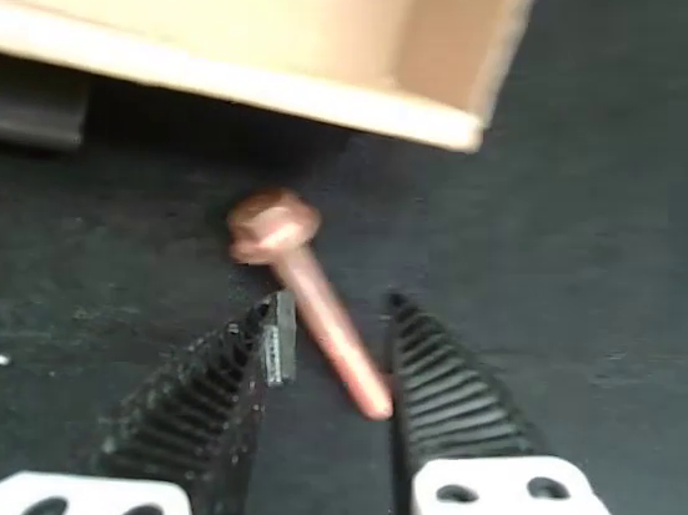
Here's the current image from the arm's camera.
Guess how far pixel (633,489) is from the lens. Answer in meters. About 0.187m from the camera.
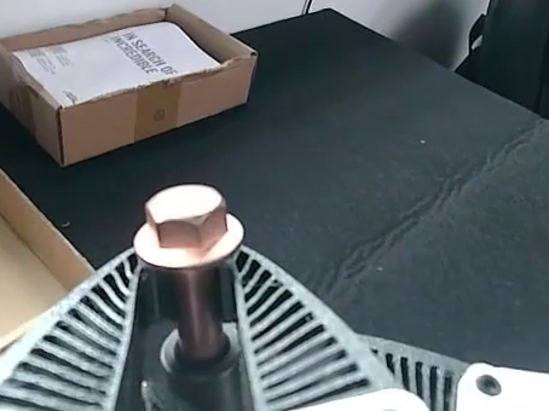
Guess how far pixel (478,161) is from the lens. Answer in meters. About 0.507m from the camera.
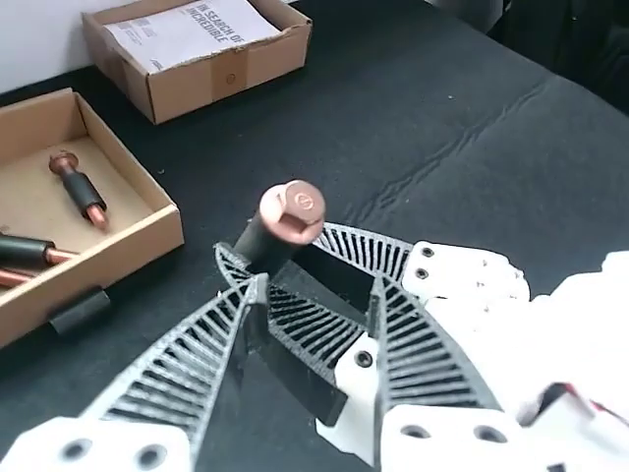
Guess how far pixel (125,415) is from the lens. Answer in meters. About 0.081m from the camera.
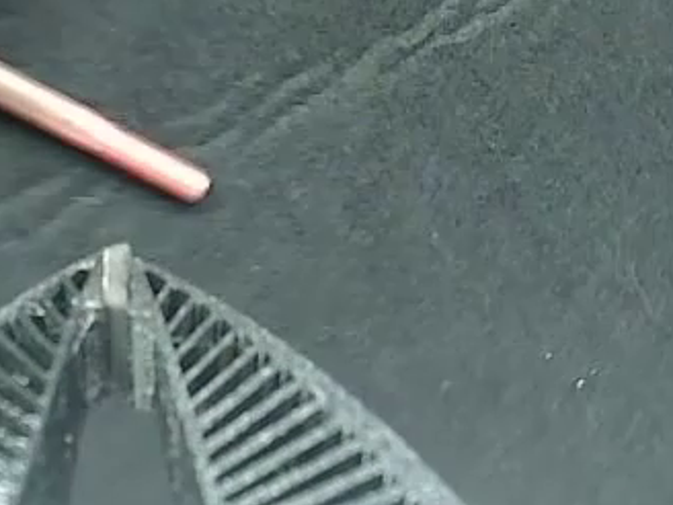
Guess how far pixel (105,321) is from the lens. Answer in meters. About 0.120m from the camera.
